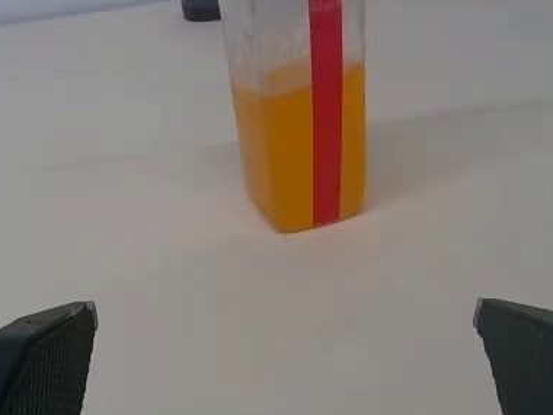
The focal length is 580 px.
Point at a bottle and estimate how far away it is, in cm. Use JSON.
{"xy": [294, 72], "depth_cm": 19.7}
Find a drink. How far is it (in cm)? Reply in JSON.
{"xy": [301, 143], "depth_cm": 21.3}
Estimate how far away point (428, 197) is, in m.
0.249
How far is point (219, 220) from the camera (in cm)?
25.6
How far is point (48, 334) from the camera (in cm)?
8.1
